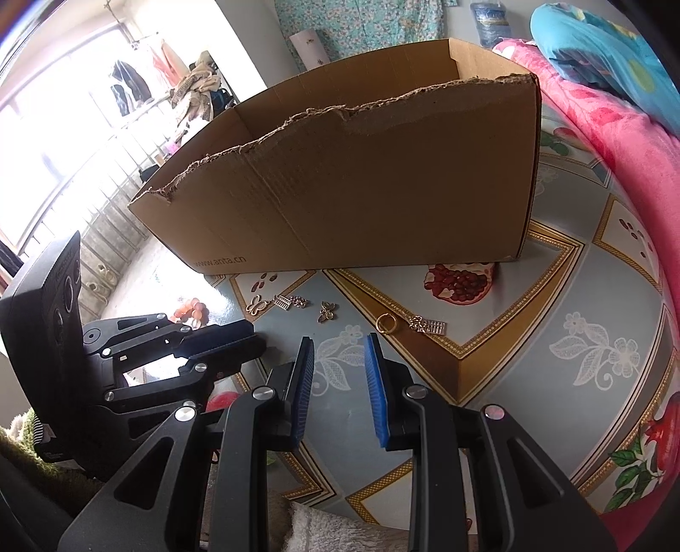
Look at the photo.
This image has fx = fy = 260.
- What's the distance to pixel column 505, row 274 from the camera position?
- 14 centimeters.
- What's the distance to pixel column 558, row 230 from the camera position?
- 13 centimeters.
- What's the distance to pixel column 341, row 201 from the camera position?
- 13 centimeters.
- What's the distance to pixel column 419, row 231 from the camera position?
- 14 centimeters.
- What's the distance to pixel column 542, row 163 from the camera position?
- 16 centimeters.
